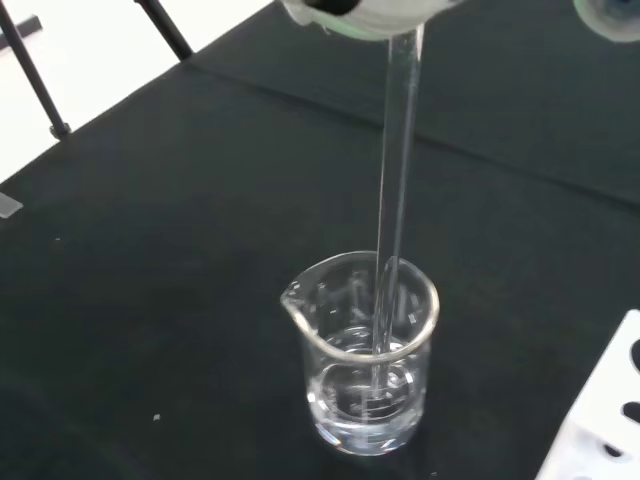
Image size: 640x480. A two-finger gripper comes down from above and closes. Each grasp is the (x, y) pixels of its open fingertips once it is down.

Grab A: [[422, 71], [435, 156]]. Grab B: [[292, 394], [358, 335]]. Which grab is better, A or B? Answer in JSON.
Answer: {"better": "A", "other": "finger_hits_object"}

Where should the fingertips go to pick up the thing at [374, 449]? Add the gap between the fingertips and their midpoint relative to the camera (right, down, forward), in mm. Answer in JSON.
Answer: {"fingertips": [[363, 144], [468, 93]], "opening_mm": 51, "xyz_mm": [35, -45, 224]}

